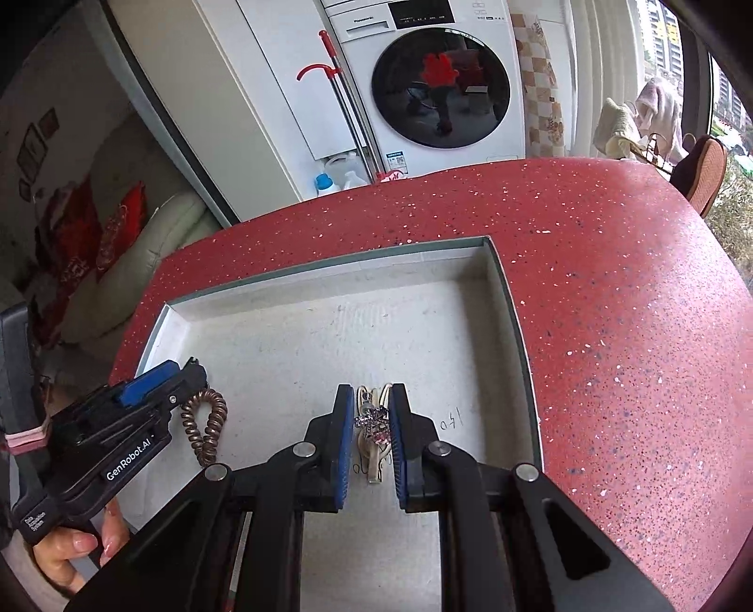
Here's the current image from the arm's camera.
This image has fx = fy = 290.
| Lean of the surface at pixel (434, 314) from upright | 89 deg |
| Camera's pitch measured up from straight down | 40 deg |
